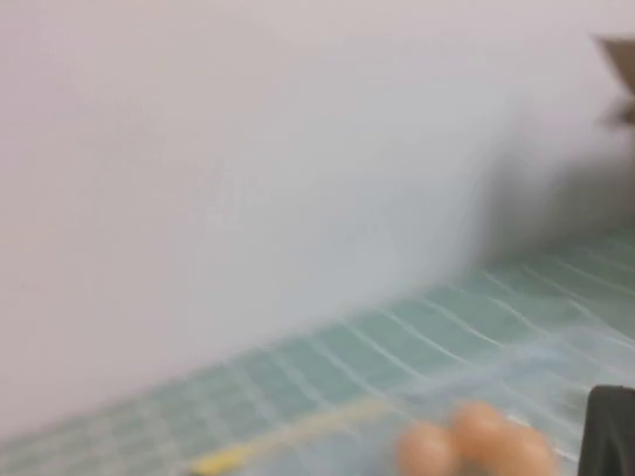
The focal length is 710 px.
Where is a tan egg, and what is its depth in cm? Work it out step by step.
Location: (427, 449)
Opposite edges: (398, 454), (459, 454)
Size in pixels = 459 - 398 = 61 px
Actual size: about 4.3 cm
Depth = focal length * actual size / size in pixels = 710 * 4.3 / 61 = 50.0 cm
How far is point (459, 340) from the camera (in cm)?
68.8
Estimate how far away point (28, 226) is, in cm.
62.3
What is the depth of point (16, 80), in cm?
58.4
